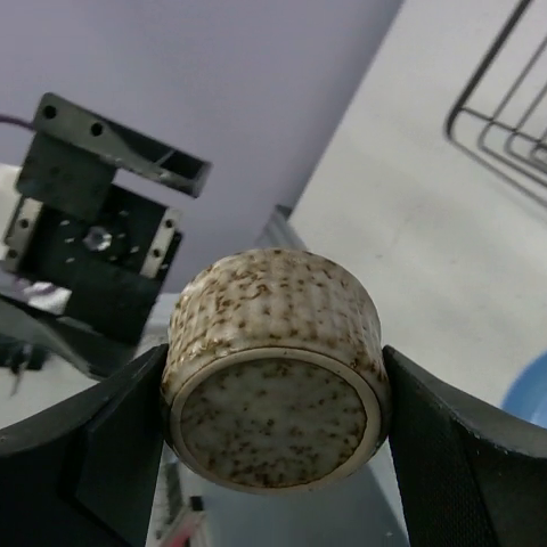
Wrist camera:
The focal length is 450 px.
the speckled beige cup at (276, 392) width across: 2.2 in.
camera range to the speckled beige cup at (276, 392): 4.4 in.
